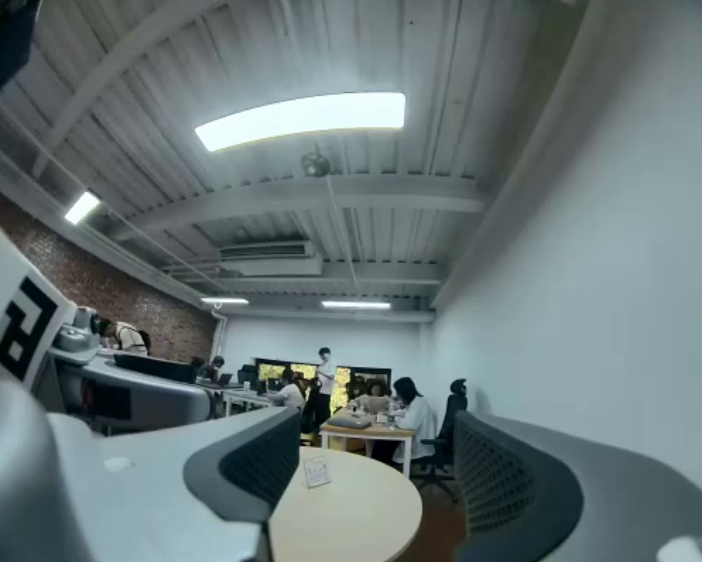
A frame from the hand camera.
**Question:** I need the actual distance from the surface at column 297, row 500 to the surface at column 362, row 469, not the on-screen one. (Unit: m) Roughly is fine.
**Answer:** roughly 0.4 meters

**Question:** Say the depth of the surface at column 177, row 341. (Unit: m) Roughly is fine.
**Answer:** roughly 4.1 meters

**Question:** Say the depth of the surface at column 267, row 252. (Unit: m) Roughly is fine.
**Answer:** roughly 2.7 meters

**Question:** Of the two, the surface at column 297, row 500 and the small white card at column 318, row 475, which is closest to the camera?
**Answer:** the surface at column 297, row 500

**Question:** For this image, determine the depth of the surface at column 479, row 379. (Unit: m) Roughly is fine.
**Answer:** roughly 1.7 meters

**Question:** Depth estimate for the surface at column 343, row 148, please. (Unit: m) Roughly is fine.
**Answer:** roughly 1.7 meters

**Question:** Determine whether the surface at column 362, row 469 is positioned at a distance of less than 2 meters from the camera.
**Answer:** yes

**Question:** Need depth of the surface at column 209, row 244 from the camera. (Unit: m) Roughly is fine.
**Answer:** roughly 3.2 meters

